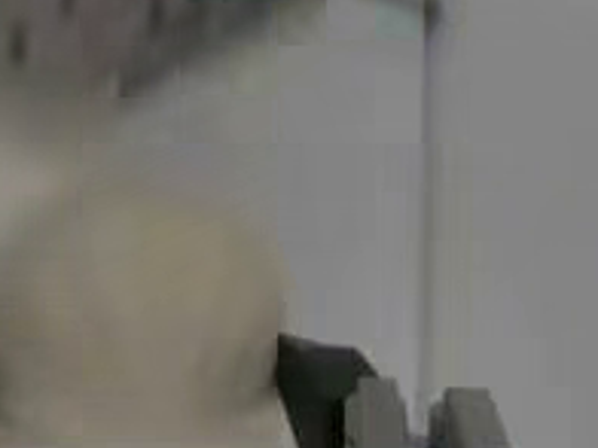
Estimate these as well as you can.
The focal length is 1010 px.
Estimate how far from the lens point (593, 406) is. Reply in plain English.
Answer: The distance from the camera to point (593, 406) is 50.9 centimetres.
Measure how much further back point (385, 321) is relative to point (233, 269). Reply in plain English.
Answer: The depth offset of point (385, 321) relative to point (233, 269) is 34.3 centimetres.
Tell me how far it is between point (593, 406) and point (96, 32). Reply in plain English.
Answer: Straight-line distance, point (593, 406) to point (96, 32): 30.4 centimetres.
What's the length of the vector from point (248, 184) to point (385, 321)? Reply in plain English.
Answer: Straight-line distance, point (248, 184) to point (385, 321): 11.1 centimetres.
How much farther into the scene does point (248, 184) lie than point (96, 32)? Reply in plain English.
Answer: In this image, point (248, 184) is behind point (96, 32) by roughly 19.7 centimetres.
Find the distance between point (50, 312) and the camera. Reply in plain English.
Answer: Along the camera's viewing axis, point (50, 312) is 21.8 centimetres out.
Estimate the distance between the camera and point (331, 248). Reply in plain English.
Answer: In this image, the depth of point (331, 248) is roughly 55.8 centimetres.
